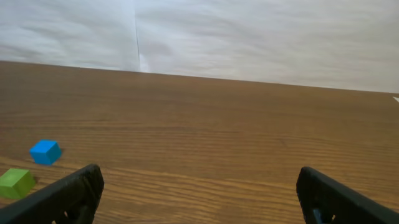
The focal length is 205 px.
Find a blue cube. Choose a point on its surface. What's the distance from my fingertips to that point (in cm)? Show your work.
Where the fingertips would meet: at (199, 176), depth ≈ 9.9 cm
Blue cube: at (46, 152), depth ≈ 30.4 cm
Forward = object depth - fingertip depth = 30.4 - 9.9 = 20.5 cm
Right of the fingertips ≈ -23.0 cm
Down from the fingertips ≈ 2.8 cm
Distance = sqrt(forward^2 + right^2 + down^2) = sqrt(20.5^2 + (-23.0)^2 + 2.8^2) = 30.9 cm
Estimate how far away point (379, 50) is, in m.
0.54
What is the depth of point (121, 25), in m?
0.58
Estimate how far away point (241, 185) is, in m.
0.30
